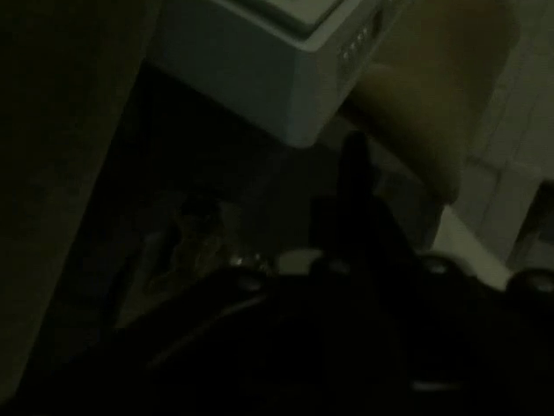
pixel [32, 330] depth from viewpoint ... 531mm
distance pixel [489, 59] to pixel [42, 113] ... 1283mm
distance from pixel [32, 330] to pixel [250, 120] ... 292mm
